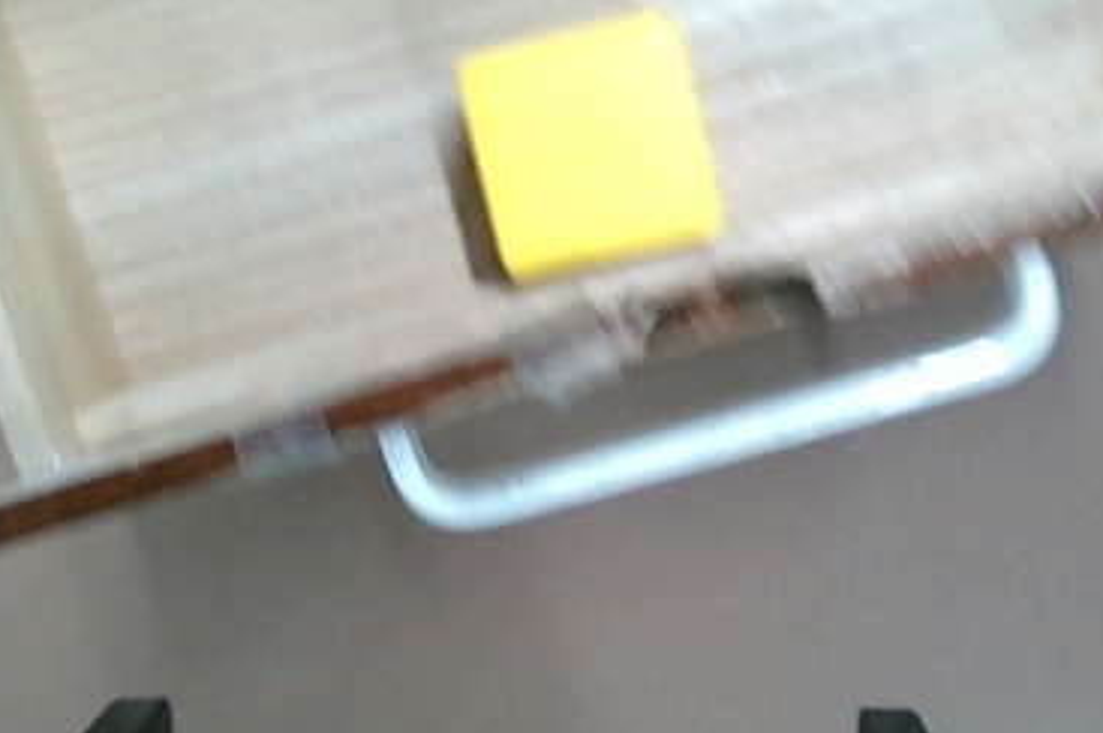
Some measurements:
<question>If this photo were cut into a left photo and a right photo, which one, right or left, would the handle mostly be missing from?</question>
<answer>left</answer>
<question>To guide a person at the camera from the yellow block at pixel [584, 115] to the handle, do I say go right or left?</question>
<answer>right</answer>
